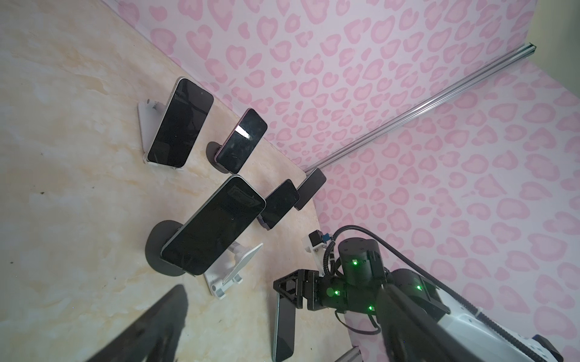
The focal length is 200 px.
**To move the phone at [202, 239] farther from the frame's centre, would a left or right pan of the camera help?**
Right

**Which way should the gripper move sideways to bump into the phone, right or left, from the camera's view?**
Left

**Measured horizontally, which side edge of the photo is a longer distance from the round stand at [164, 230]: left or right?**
Right

